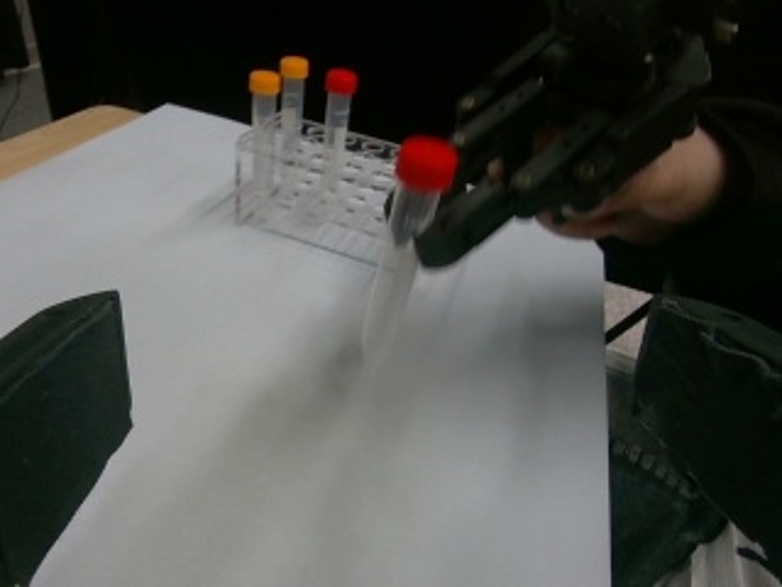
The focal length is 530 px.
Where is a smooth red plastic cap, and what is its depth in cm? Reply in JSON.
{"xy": [428, 157], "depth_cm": 18.9}
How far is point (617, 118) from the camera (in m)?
0.204
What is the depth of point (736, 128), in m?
0.261
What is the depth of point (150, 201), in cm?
45.3
